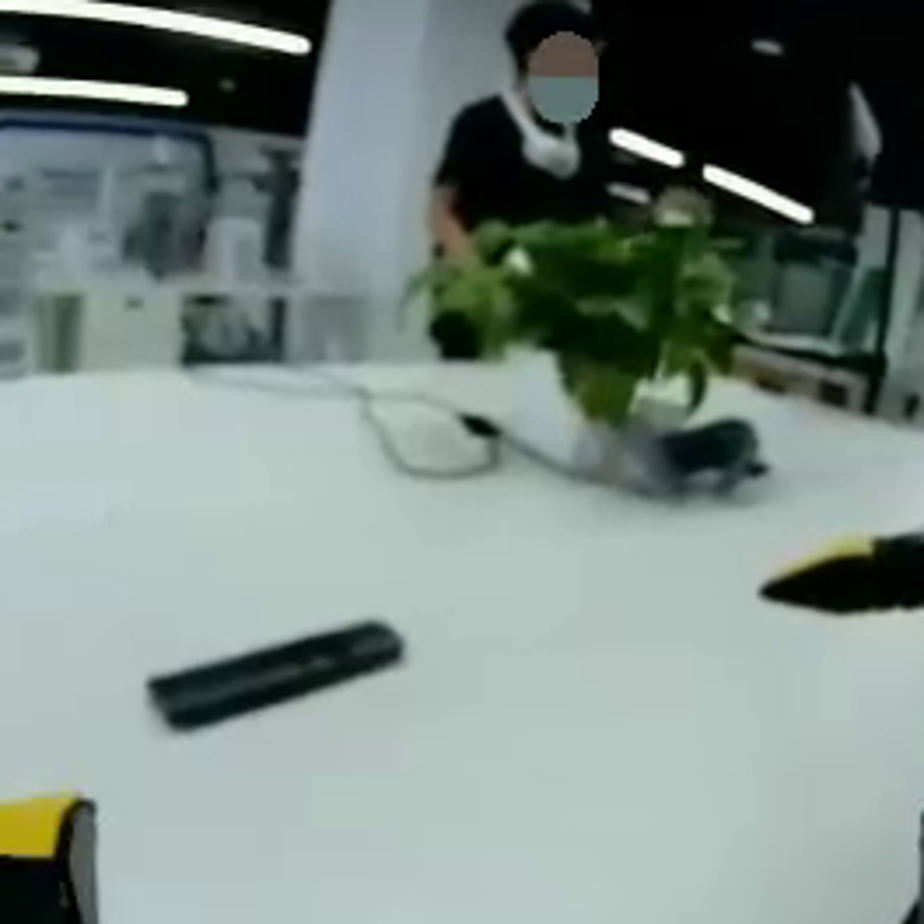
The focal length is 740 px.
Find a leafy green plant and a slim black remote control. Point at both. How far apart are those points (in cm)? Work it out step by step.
Leafy green plant: pixel (631, 306), depth ≈ 74.7 cm
Slim black remote control: pixel (204, 694), depth ≈ 33.7 cm
Offset in the image plane ≈ 38.4 cm
Depth offset = 74.7 − 33.7 = 41.0 cm
Straight-line distance = √(offset in the image plane² + depth offset²) = √(38.4² + 41.0²) = 56.2 cm
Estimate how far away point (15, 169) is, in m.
3.52
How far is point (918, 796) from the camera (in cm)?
32.6
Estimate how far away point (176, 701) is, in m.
0.33
